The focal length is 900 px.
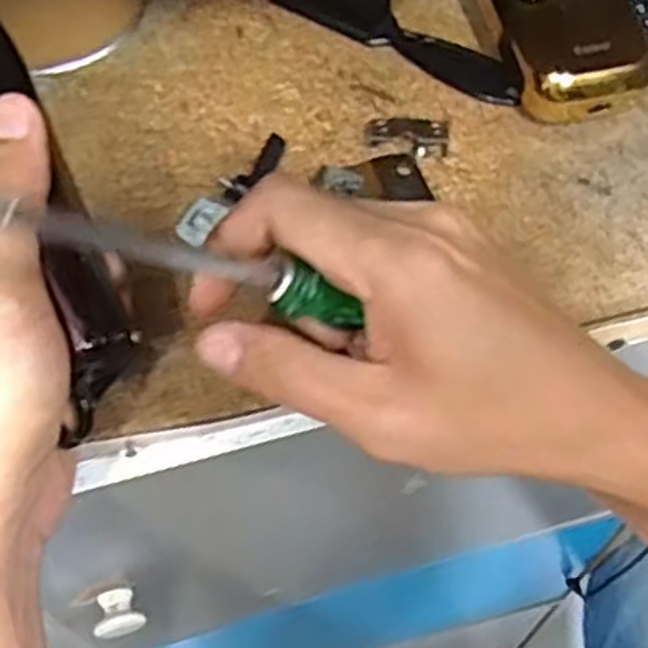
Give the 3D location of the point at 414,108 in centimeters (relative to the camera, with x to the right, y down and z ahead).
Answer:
(4.2, -10.1, 42.1)

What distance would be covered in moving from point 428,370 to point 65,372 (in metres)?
0.116

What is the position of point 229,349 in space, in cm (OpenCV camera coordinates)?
(-3.0, 0.8, 29.5)

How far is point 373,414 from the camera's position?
0.280 meters

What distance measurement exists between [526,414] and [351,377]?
56 millimetres

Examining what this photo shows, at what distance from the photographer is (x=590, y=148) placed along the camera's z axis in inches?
15.96

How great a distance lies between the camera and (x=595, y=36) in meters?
0.390

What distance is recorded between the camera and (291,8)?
0.453m

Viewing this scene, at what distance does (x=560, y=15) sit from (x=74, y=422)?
0.270 m

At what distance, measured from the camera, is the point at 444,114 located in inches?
16.45

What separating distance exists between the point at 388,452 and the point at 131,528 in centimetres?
73.0

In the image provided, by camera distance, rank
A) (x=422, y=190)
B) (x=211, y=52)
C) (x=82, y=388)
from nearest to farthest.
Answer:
1. (x=82, y=388)
2. (x=422, y=190)
3. (x=211, y=52)

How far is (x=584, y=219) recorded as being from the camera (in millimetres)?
387

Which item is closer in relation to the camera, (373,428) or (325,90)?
(373,428)

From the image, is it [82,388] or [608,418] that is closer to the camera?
[608,418]

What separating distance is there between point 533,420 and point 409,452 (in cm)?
4.0

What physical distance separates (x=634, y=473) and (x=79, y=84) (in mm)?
305

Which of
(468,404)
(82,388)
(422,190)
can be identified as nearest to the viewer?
(468,404)

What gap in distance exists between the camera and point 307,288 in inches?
10.87

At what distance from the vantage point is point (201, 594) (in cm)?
96.3

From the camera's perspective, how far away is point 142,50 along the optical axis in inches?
17.36

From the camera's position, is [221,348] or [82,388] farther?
[82,388]

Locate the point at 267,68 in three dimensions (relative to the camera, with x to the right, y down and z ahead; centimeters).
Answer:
(-2.7, -12.2, 43.6)
